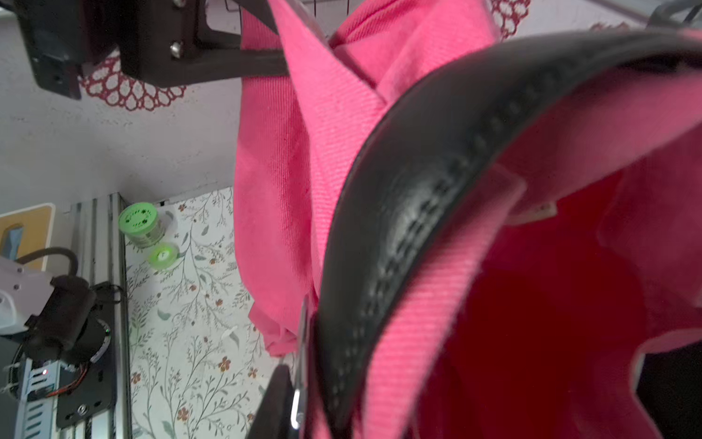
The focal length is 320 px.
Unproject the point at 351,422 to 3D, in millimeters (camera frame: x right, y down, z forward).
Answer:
(0, 39, 66)

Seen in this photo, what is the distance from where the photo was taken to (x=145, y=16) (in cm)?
12.1

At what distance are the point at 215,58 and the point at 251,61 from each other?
17 millimetres

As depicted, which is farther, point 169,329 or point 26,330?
point 169,329

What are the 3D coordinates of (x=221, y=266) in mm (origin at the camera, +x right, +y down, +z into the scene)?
(-247, 82, 582)

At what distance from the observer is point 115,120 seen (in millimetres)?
552

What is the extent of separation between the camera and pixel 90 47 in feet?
0.35

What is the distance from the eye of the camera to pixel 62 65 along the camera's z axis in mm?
108

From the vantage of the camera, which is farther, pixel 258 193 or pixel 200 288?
pixel 200 288

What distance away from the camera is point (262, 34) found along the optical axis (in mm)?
145

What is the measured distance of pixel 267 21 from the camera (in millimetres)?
136

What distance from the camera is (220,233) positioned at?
62.4cm

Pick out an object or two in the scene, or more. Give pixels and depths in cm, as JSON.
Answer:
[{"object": "pink cloth", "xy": [312, 71], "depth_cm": 10.6}, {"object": "metal buckle", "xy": [298, 368], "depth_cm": 7.8}]

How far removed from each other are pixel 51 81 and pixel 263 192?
4.32 inches

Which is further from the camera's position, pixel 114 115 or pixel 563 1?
pixel 114 115

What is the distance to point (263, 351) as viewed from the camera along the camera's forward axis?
50.6 centimetres

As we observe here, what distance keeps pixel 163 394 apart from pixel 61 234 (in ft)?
1.15

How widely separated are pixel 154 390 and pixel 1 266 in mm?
249
